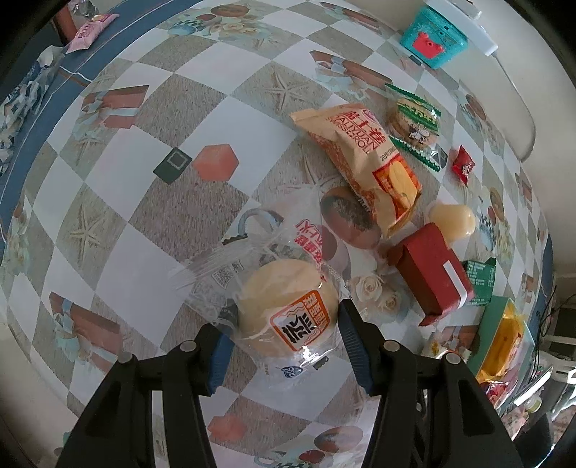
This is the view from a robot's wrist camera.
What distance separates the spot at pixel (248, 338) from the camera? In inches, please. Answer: 3.8
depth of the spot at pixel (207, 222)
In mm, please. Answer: 136
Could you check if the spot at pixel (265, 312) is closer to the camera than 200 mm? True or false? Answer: True.
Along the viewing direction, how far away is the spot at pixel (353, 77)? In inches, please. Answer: 6.4
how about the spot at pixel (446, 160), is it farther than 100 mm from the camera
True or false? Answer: True.
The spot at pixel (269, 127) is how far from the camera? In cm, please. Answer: 14.6
